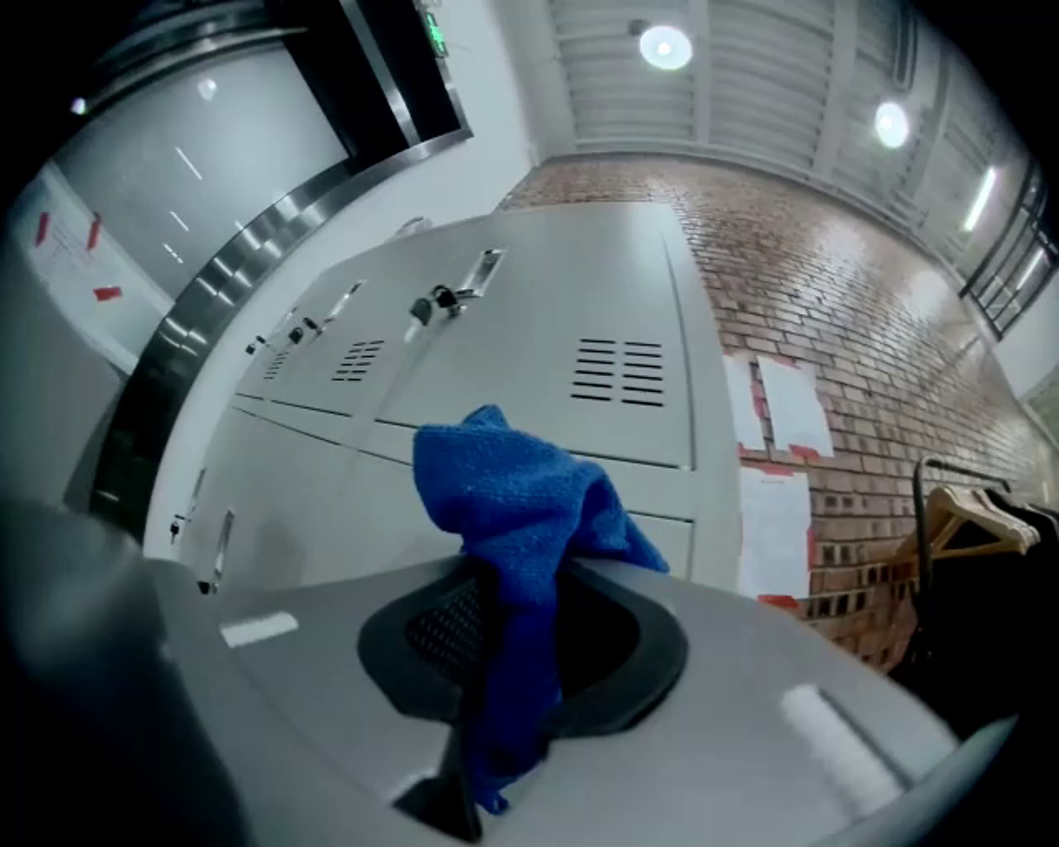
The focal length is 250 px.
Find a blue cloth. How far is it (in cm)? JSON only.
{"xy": [523, 503], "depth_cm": 7.7}
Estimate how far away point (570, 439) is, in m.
0.162
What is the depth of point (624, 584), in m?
0.065
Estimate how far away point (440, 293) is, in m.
0.229
